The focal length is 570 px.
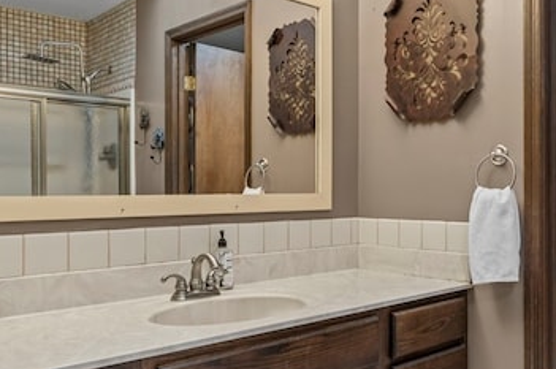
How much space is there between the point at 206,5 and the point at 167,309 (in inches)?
40.9

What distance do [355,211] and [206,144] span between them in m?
0.76

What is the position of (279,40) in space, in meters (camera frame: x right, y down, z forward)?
(0.01, -0.55, 2.25)

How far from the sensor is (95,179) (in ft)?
5.97

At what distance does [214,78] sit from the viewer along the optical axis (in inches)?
83.6

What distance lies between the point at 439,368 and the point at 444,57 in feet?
3.71

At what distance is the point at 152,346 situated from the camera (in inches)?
51.7

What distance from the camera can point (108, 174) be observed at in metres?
1.84

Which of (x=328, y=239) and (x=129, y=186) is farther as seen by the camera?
(x=328, y=239)

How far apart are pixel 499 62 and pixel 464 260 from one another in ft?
2.37

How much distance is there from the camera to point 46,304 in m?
1.70

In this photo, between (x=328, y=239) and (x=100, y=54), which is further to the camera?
(x=328, y=239)

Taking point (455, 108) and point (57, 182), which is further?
point (455, 108)

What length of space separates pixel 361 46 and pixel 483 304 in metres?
1.19

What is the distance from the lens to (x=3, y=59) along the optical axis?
1.68 m

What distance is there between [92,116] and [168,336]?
2.57 feet

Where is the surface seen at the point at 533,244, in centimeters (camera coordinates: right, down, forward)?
(86, 20, 183)

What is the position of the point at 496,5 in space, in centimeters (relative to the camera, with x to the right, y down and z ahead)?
(77, -64, 196)

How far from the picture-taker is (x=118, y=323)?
5.06ft

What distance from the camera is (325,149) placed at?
236cm

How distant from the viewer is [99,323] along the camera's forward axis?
5.09 feet
